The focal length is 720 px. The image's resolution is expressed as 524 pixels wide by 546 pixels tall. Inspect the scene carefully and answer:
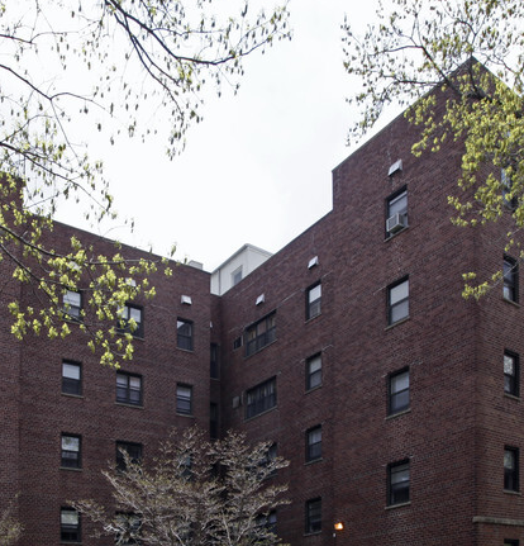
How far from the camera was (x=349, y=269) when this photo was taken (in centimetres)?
2471

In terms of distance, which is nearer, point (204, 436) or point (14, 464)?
point (14, 464)

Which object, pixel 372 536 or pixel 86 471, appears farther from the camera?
pixel 86 471

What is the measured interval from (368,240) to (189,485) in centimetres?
986

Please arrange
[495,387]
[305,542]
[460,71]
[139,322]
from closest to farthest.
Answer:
1. [460,71]
2. [495,387]
3. [305,542]
4. [139,322]

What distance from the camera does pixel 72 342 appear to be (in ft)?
84.0

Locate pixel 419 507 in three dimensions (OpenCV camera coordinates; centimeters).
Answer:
(438, 650, 1957)

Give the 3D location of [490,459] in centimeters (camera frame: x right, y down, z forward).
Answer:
(594, 486, 1858)

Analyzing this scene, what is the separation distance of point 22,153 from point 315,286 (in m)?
20.1

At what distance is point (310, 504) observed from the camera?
2447 cm

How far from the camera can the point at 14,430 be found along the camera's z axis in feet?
72.6

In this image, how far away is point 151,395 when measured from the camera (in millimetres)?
27456

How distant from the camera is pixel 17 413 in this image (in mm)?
22352

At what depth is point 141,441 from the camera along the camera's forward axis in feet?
86.6

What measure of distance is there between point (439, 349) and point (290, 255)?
979cm

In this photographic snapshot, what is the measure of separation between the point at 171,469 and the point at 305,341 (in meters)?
6.83

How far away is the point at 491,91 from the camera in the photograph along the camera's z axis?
59.6 feet

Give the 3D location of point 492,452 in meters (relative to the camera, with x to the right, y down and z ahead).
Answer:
(6.04, 4.72, 18.70)

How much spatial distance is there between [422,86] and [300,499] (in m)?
15.4

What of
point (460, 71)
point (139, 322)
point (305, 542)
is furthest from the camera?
point (139, 322)

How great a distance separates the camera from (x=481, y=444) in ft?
60.6

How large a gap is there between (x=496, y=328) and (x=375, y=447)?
5.11 m

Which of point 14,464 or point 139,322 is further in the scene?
point 139,322
